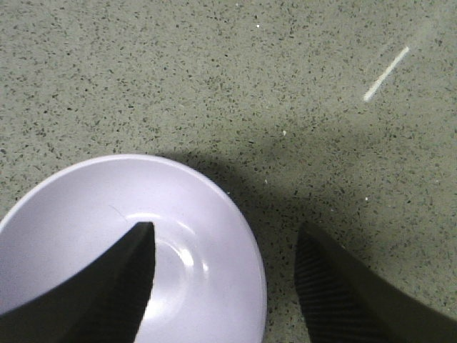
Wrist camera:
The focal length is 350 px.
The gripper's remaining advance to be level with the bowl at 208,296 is 0.06 meters.
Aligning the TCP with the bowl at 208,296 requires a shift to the left.
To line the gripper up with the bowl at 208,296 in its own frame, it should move 0.01 meters to the left and 0.07 meters down.
